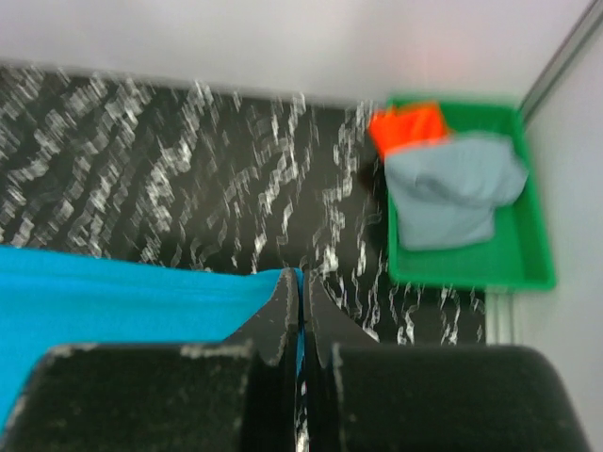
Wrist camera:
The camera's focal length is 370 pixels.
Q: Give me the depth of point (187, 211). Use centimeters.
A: 66.5 centimeters
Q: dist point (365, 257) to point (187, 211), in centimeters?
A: 32.7 centimeters
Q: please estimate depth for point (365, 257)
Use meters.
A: 0.622 meters
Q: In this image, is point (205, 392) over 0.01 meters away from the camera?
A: yes
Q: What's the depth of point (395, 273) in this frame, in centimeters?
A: 55.9 centimeters
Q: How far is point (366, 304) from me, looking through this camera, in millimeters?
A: 588 millimeters
